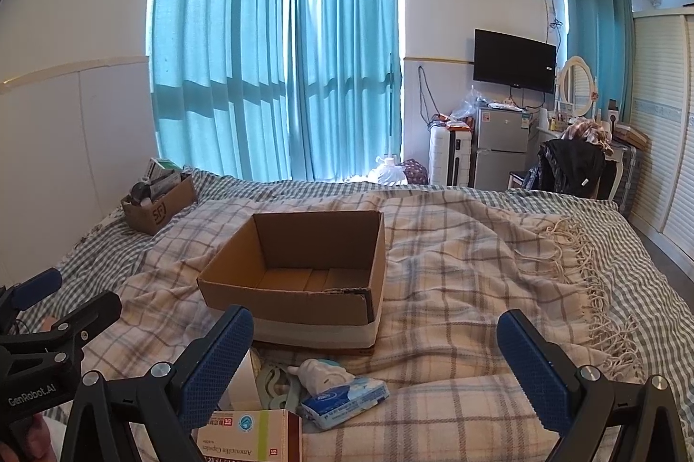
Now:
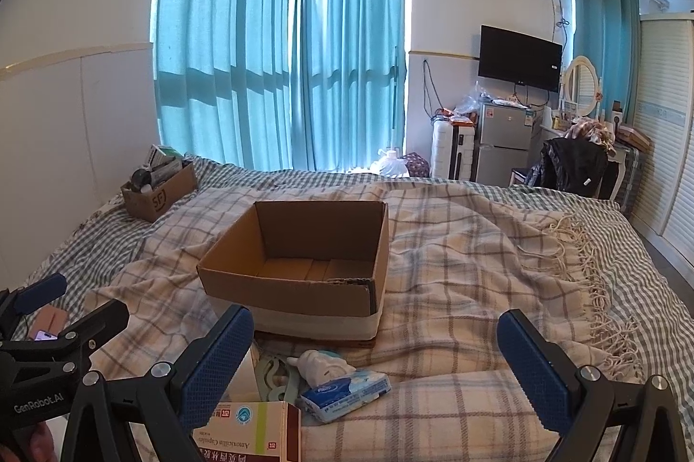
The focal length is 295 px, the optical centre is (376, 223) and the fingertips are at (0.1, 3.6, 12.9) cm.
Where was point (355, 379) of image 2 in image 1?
[354, 386]
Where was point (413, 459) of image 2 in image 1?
out of view
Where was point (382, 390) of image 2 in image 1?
[380, 397]
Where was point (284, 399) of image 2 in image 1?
[285, 407]
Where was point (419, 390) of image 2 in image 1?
[417, 395]
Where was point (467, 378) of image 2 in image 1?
[466, 383]
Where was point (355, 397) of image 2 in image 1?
[354, 404]
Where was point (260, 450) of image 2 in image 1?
[262, 457]
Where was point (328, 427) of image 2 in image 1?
[328, 434]
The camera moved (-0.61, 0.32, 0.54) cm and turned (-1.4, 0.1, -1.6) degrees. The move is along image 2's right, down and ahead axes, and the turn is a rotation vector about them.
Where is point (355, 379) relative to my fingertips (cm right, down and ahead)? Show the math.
Match in image 1: (354, 386)
Lens distortion: too large to triangulate
Estimated depth ≈ 24.2 cm
Right of the camera ≈ -1.9 cm
Down from the camera ≈ 14.2 cm
Offset = (right, down, depth) - fingertips = (-1.9, 14.2, 24.2) - (0.1, 3.6, 12.9) = (-2.0, 10.6, 11.3) cm
Would closing now pinch that exact spot? no
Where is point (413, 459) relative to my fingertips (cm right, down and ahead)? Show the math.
Match in image 1: out of view, so can't triangulate
Estimated depth ≈ 18.0 cm
Right of the camera ≈ 3.0 cm
Down from the camera ≈ 19.2 cm
Offset = (right, down, depth) - fingertips = (3.0, 19.2, 18.0) - (0.1, 3.6, 12.9) = (2.9, 15.6, 5.1) cm
Would closing now pinch that exact spot? no
